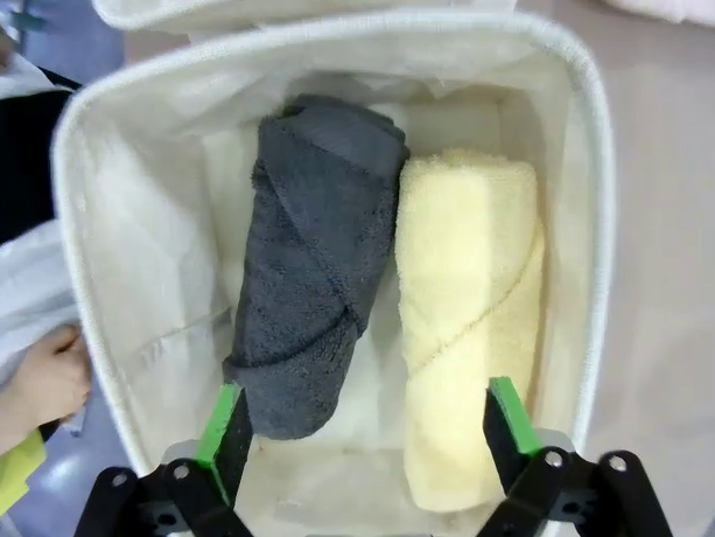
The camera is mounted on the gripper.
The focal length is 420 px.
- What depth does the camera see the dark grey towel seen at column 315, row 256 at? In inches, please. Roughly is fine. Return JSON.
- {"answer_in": 9}
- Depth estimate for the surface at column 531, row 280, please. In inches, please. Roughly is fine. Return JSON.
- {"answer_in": 8}
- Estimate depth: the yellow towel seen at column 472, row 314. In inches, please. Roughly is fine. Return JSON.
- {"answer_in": 8}
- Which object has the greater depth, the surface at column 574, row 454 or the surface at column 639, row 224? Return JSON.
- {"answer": "surface at column 639, row 224"}
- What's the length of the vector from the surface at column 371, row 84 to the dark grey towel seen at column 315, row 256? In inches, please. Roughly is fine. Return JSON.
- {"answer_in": 4}
